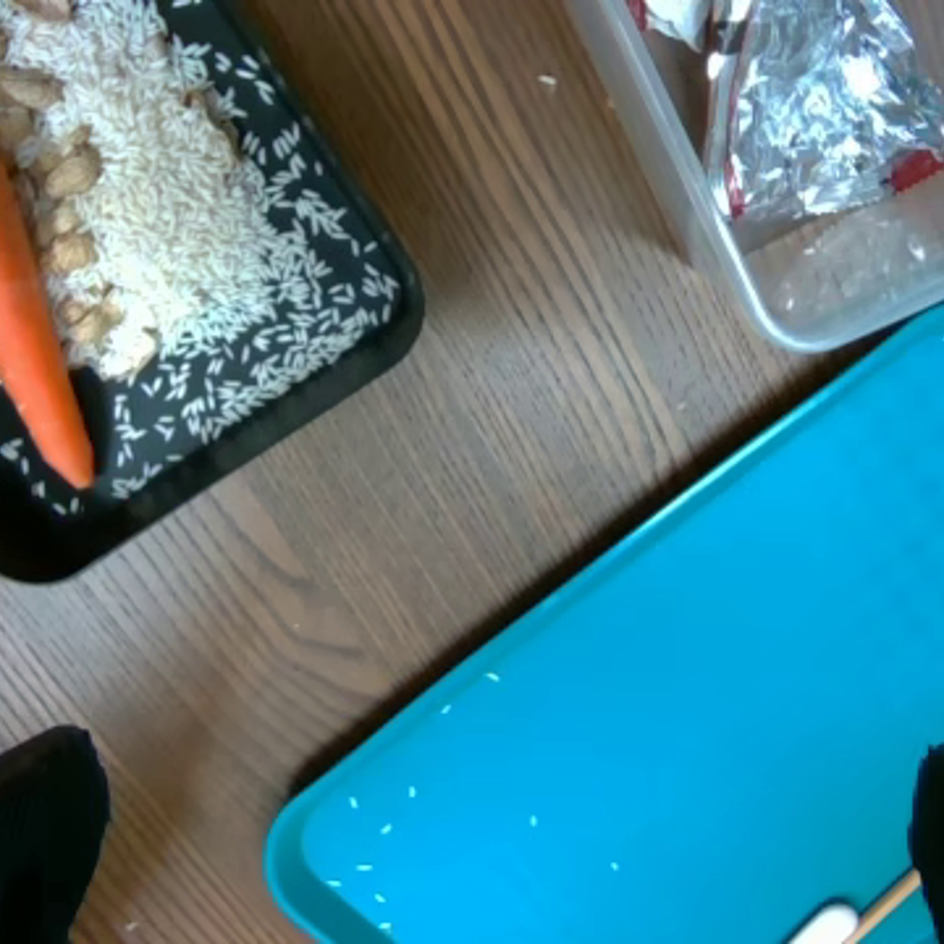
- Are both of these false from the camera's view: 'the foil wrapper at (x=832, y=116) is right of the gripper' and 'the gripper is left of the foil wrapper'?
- no
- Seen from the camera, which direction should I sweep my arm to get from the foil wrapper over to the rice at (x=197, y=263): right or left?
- left
